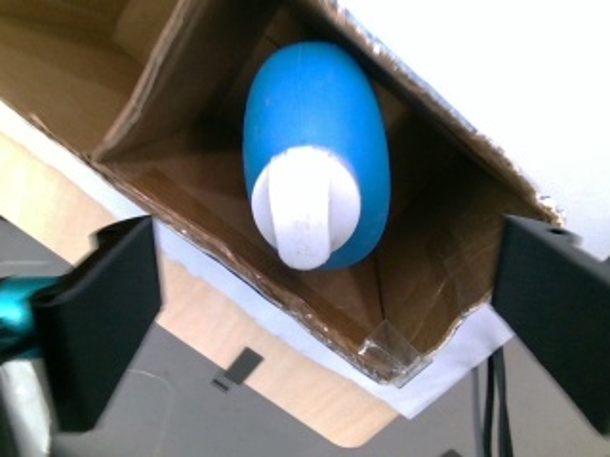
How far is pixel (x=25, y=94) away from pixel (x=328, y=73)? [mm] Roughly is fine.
118 mm
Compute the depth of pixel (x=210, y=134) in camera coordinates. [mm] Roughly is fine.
263 mm
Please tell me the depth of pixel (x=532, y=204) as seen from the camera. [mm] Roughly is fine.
152 mm
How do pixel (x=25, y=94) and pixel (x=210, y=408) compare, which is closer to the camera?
Pixel (x=25, y=94)
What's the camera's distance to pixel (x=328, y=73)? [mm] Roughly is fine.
142 mm
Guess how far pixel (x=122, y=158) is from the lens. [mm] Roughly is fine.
165 mm
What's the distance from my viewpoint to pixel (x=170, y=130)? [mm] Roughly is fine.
209 mm
